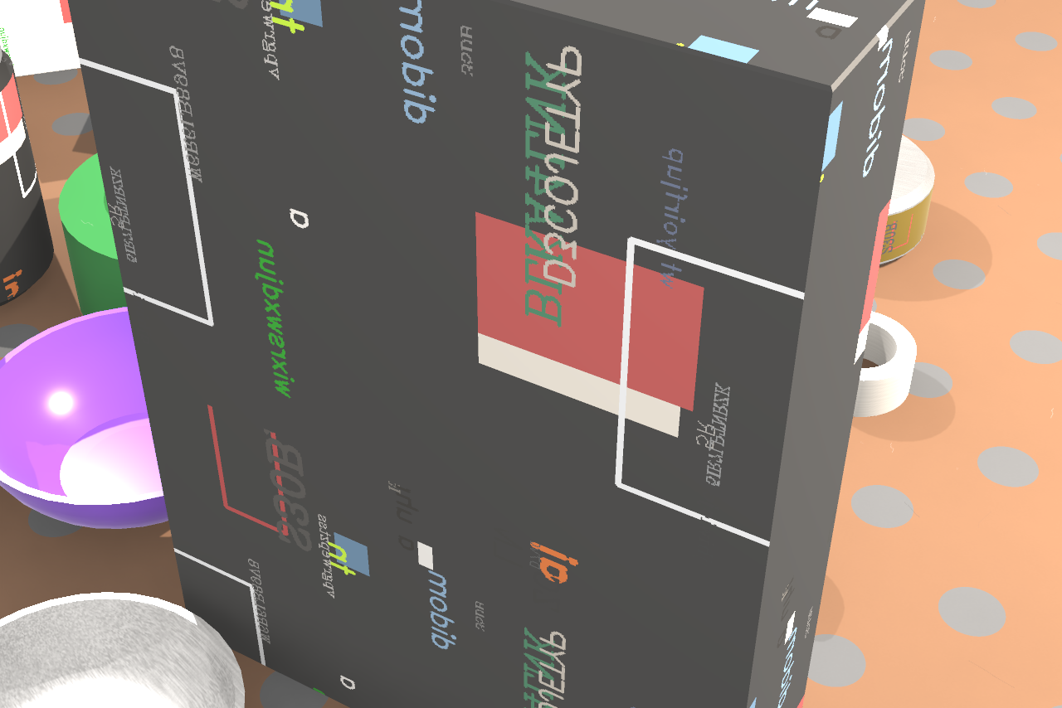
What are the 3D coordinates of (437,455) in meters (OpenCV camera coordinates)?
(-0.025, 0.027, 0.424)

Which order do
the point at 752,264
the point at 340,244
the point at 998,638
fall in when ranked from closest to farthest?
the point at 752,264 < the point at 340,244 < the point at 998,638

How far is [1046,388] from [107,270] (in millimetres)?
390

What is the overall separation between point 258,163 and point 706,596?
157 millimetres

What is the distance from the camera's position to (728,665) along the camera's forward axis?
1.345 ft

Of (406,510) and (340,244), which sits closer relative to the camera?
(340,244)

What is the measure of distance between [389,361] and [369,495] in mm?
54

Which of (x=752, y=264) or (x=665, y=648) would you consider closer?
(x=752, y=264)

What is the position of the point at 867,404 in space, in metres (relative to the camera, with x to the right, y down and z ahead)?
(0.135, 0.020, 0.634)

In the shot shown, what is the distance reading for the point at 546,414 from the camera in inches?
15.48

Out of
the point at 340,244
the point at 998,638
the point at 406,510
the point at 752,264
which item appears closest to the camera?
the point at 752,264

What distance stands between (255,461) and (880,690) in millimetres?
223

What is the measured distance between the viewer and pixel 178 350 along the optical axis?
1.508 ft

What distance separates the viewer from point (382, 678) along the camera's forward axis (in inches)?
19.73

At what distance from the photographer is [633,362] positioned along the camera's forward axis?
0.368 m

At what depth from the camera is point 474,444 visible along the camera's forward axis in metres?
0.414

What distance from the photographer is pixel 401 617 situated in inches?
18.75

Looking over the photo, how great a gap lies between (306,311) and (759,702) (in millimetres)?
162

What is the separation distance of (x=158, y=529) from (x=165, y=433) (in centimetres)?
11.0

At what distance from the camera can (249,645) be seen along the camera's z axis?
1.749 ft

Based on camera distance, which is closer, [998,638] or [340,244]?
[340,244]

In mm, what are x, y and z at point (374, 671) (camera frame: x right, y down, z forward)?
(-50, 101, 501)

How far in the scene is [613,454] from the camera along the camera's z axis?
1.275ft
